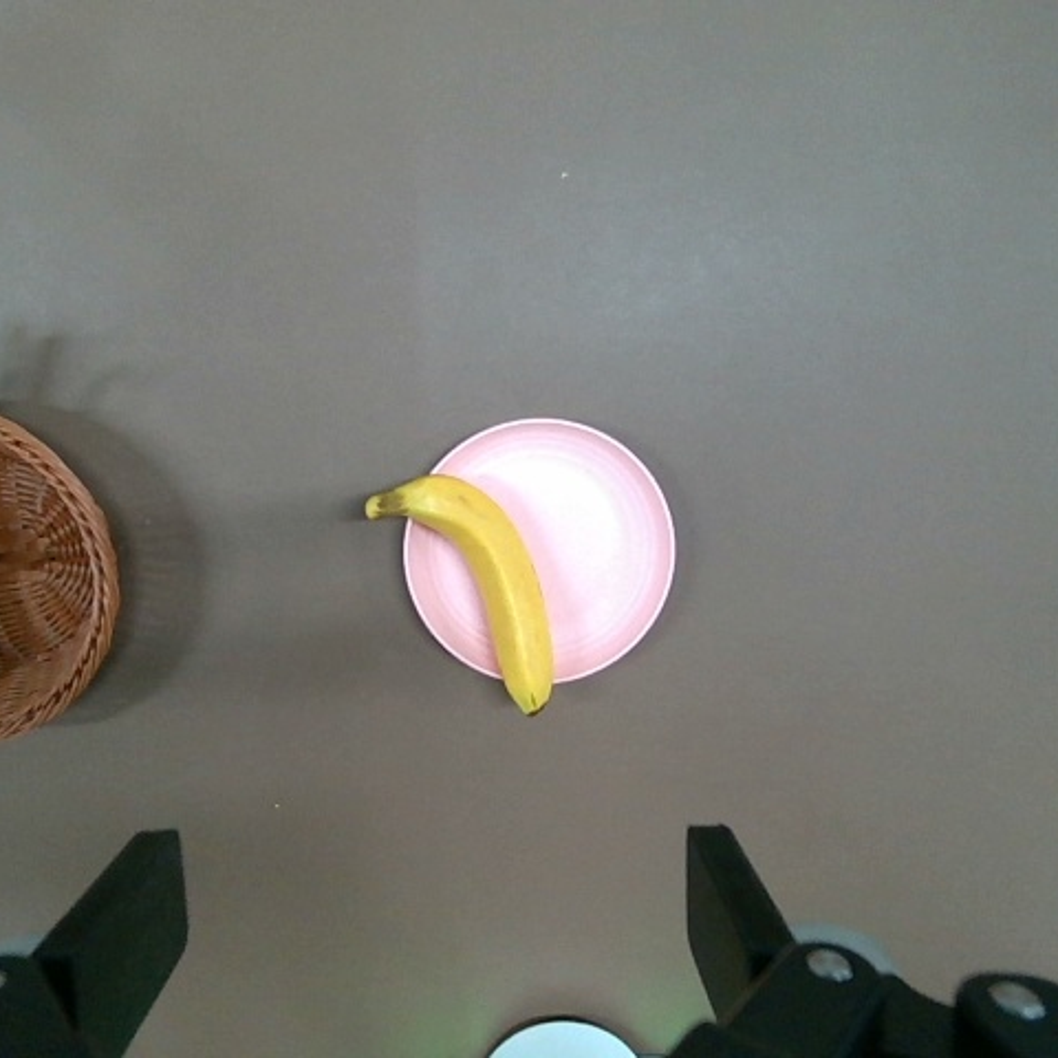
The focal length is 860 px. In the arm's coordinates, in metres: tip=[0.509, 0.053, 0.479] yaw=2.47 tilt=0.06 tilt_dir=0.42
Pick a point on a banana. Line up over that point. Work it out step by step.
Banana: pixel (450, 505)
Where the gripper would land: (487, 510)
Gap right in the picture: about -0.026 m
Gap up in the picture: about 0.005 m
Picture right, in the arm's axes = (cos(yaw), sin(yaw)) = (cos(2.47), sin(2.47)) = (-0.783, 0.622)
Picture up, in the arm's axes = (-sin(yaw), cos(yaw)) = (-0.622, -0.783)
Move = gap right * picture right + gap up * picture up = -0.026 * (-0.783, 0.622) + 0.005 * (-0.622, -0.783) = (0.017, -0.020) m
New position = tip + move = (0.509, 0.053) + (0.017, -0.020) = (0.526, 0.033) m
Distance to move = sqrt(0.017^2 + (-0.020)^2) = 0.026 m
Already lined up (within 0.02 m)? 0.026 >= 0.02, so no
